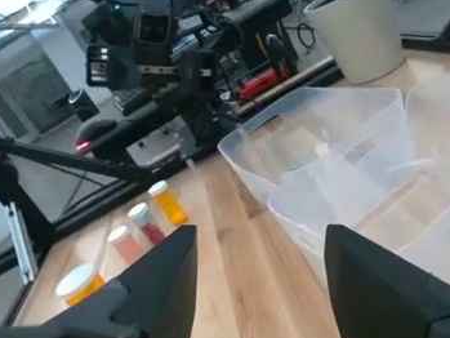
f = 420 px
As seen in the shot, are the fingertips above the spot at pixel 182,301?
Yes.
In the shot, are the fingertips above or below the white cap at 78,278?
The fingertips appear above the white cap at 78,278 in the shot.
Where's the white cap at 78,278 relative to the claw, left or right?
Measured against the claw, the white cap at 78,278 lies left.
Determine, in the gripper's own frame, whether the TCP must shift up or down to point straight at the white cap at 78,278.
For pointing at the white cap at 78,278, the required vertical shift in the gripper's own frame is down.
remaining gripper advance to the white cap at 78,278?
Measured along the approach axis, the fingertips are short of the white cap at 78,278 by 27.3 centimetres.
